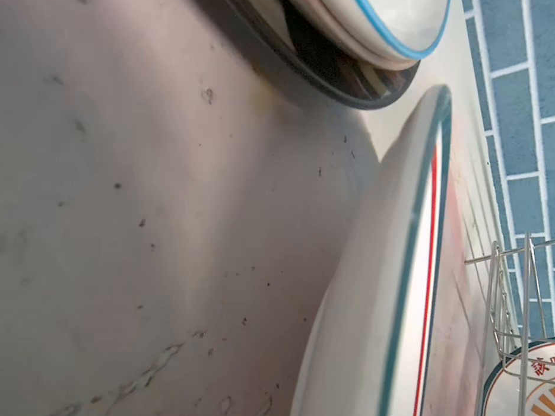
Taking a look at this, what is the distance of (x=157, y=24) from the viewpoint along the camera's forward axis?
0.11m

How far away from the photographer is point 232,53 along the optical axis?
0.14 m

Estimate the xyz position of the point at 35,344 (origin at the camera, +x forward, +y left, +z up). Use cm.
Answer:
(7.7, 4.8, -2.6)

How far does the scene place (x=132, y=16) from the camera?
0.11m

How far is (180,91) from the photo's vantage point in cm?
11.7

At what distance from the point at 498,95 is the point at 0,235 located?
1.634 ft

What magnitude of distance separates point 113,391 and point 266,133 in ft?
0.30

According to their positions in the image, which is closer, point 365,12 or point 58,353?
point 58,353

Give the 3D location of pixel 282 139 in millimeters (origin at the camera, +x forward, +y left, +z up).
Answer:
(151, -2, 21)

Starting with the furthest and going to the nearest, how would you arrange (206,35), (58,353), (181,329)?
(206,35), (181,329), (58,353)

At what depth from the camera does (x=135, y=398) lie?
0.298ft

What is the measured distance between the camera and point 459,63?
38.1 cm

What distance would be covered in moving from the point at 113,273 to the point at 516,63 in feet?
1.55

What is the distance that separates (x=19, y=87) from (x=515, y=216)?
1.897 ft

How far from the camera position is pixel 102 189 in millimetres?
94

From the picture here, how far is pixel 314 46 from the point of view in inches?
4.92

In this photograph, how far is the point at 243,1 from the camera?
0.330ft

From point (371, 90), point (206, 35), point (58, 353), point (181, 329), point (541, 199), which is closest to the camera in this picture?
point (58, 353)

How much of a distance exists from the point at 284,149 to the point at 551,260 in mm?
552

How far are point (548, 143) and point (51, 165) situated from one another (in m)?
0.52

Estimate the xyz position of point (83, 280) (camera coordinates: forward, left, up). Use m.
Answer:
(0.087, 0.042, -0.015)

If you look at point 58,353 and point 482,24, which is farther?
point 482,24

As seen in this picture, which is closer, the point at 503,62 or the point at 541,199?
the point at 503,62
